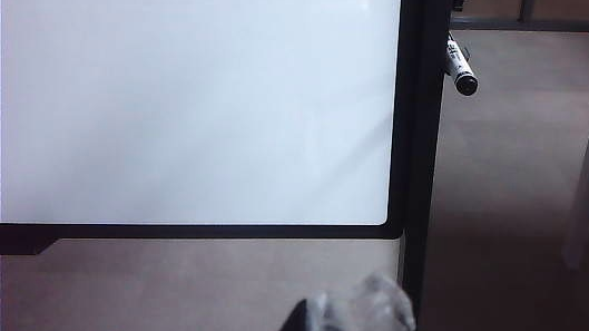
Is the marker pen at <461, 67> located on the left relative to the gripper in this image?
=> no
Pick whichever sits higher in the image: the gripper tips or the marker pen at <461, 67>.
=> The marker pen at <461, 67> is higher in the image.
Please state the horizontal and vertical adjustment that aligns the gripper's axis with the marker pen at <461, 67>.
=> Go 7.6 cm right and 8.6 cm down.
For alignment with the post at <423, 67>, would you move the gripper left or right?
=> My answer: right.
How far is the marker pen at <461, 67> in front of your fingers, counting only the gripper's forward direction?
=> It's 27.3 cm.
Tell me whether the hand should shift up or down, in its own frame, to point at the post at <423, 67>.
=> You'd move down.
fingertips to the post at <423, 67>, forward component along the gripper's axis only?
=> Around 29.6 cm forward.
